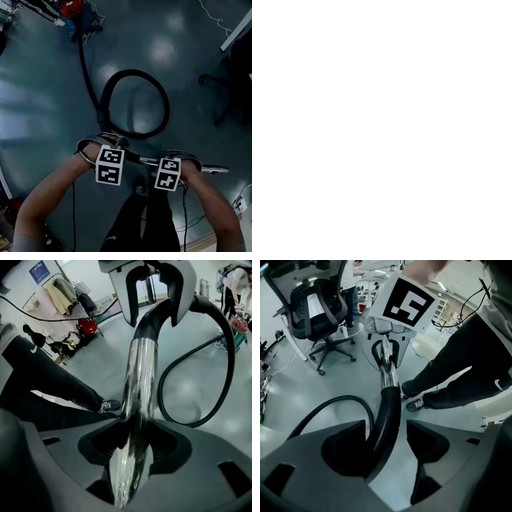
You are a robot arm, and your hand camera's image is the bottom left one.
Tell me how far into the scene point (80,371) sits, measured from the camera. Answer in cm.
The camera is 111.6 centimetres from point (80,371).
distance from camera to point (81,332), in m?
That's 1.204 metres.
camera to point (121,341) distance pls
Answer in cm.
Somewhere near 105.1 centimetres.
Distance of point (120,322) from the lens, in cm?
The depth is 142.6 centimetres.
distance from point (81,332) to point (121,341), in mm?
About 945 millimetres.
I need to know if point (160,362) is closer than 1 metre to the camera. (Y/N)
Y.
